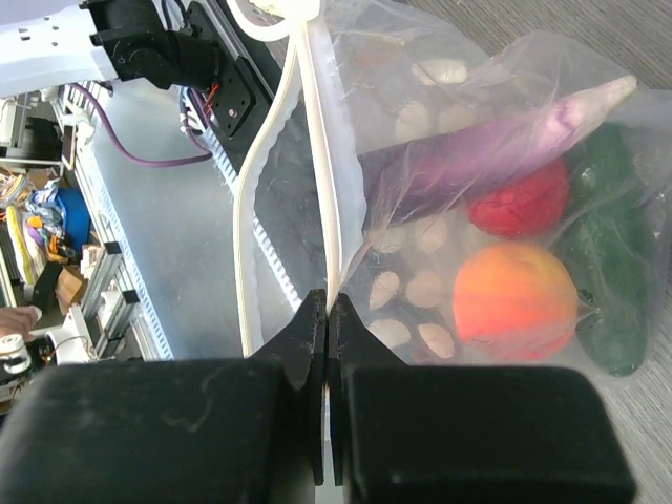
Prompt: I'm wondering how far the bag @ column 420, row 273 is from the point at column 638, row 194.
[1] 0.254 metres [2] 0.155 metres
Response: [2] 0.155 metres

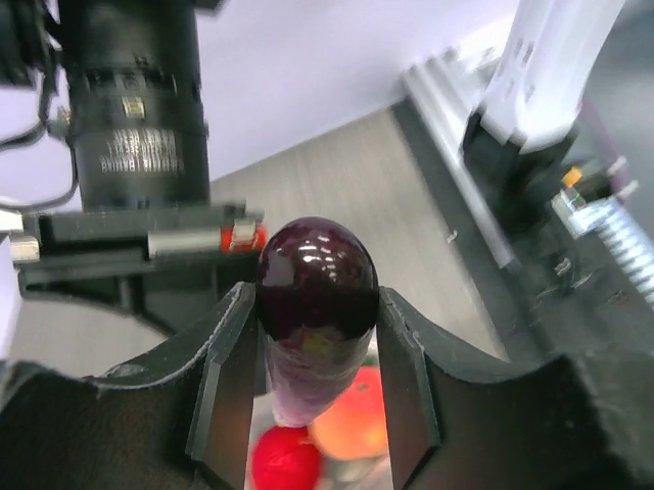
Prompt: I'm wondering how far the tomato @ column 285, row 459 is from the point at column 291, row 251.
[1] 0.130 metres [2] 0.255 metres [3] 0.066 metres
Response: [2] 0.255 metres

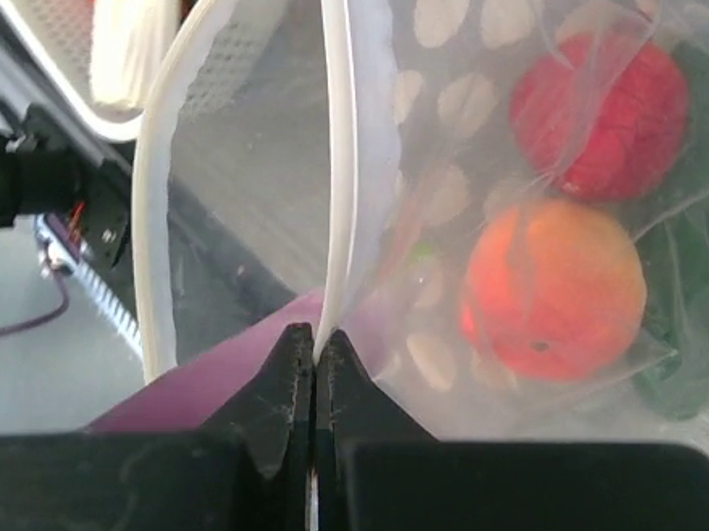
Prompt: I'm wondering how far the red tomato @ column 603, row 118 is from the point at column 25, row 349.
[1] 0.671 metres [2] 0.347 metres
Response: [1] 0.671 metres

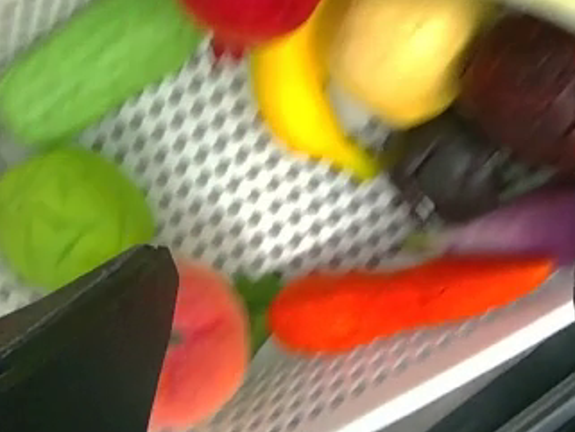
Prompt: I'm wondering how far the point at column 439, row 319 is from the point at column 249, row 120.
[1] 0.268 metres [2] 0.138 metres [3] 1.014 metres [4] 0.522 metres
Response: [2] 0.138 metres

